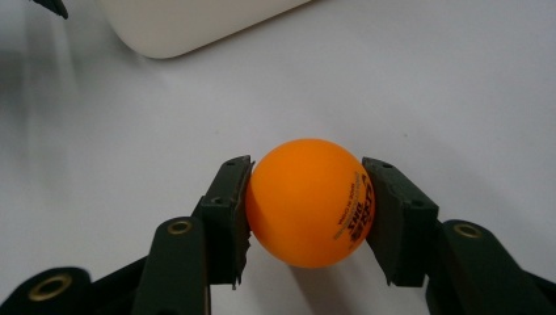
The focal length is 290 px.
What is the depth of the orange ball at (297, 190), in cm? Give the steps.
Physical span ~ 3.1 cm
Edges: (264, 157), (354, 247)
Span in the image = sqrt((354 - 264)**2 + (247 - 157)**2) = 127 px
Depth = focal length * physical span / span in the image = 290 * 3.1 / 127 = 7.1 cm
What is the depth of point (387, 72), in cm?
17.8
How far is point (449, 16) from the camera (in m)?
0.202
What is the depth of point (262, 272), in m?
0.125
